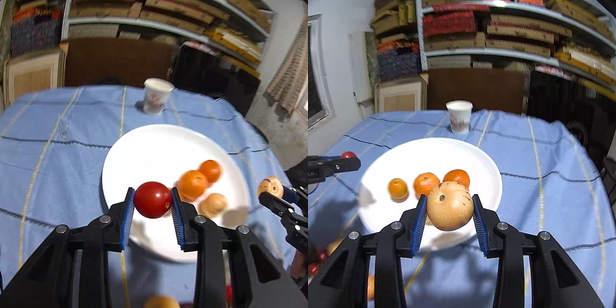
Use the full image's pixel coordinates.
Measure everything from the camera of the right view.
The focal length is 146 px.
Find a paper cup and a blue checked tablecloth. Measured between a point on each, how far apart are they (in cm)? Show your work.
Paper cup: at (459, 116), depth ≈ 38.5 cm
Blue checked tablecloth: at (544, 165), depth ≈ 29.1 cm
Difference across the image ≈ 23.6 cm
Depth difference = 38.5 - 29.1 = 9.4 cm
Total distance = √(difference across the image² + depth difference²) = √(23.6² + 9.4²) = 25.4 cm
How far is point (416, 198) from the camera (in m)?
0.246
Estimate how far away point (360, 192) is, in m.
0.221
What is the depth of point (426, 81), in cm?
113.4
